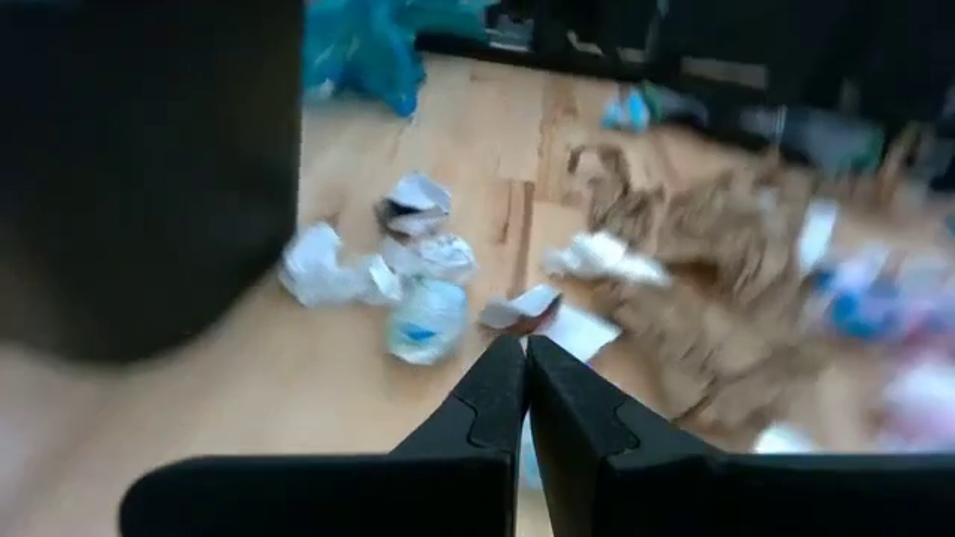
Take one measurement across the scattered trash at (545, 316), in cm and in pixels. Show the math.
Physical span ≈ 6.2 cm
Opposite edges: (500, 300), (612, 341)
Apparent span = sqrt((612 - 500)^2 + (341 - 300)^2) = 119 px
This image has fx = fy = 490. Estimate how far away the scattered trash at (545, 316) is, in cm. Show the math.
Depth = focal length * physical span / apparent span = 490 * 6.2 / 119 = 25.5 cm
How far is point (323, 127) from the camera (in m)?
0.435
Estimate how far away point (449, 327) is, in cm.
23.2
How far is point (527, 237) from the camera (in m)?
0.343
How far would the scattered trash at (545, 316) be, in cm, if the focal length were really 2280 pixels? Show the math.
Depth = focal length * physical span / apparent span = 2280 * 6.2 / 119 = 118.8 cm
